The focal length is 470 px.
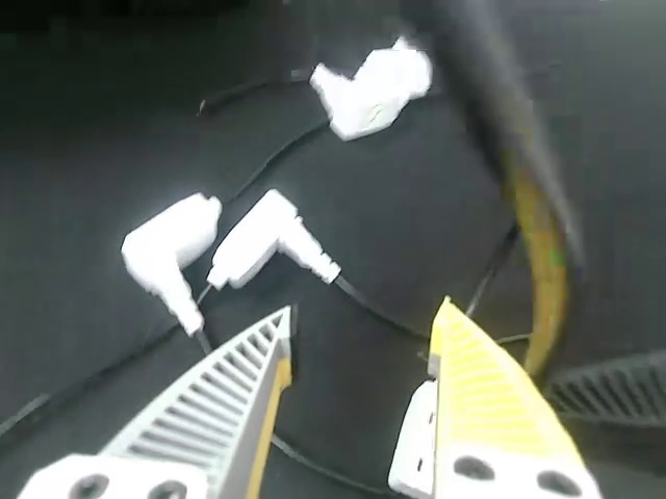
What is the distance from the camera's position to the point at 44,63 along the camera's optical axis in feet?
1.081

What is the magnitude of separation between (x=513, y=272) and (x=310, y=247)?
0.129 metres

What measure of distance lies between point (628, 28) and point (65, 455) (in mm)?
573

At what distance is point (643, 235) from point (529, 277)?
99 mm

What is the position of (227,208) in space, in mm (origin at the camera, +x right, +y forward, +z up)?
(-57, 288, 22)

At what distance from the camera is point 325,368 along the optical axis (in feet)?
0.805

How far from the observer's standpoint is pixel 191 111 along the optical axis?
32.5cm

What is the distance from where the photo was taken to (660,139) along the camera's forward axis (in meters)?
0.377

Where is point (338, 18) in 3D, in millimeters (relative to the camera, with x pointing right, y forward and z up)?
(15, 403, 191)

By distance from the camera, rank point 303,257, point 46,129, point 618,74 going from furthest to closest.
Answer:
point 618,74
point 46,129
point 303,257

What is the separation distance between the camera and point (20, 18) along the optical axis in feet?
1.101

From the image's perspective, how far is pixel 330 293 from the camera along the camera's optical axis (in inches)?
10.55

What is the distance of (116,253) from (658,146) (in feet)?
1.323

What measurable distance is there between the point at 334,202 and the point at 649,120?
0.285 meters

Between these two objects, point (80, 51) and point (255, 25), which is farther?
point (255, 25)

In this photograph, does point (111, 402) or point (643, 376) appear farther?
point (111, 402)

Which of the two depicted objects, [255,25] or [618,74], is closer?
[255,25]

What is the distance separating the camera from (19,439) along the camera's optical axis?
21.0cm

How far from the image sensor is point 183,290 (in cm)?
24.2

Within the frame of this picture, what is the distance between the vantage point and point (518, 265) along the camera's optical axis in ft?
0.969

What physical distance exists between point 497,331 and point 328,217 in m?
0.119

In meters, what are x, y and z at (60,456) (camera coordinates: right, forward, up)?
(-0.115, 0.209, -0.094)

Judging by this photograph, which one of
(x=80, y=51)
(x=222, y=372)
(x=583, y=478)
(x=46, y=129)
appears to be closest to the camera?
(x=583, y=478)
